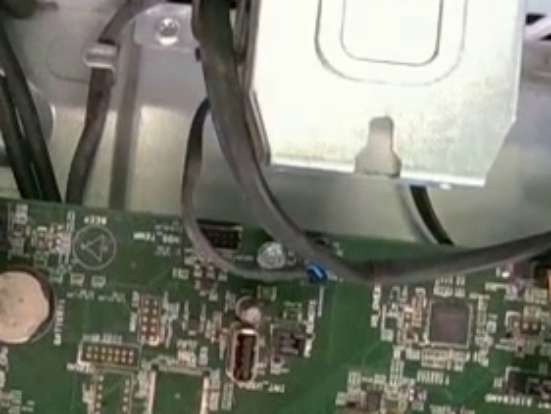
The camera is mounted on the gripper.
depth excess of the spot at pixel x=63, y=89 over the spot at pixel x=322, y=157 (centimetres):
9.2
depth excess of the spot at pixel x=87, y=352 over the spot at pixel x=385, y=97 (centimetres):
7.0
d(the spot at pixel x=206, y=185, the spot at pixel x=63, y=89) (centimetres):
5.4
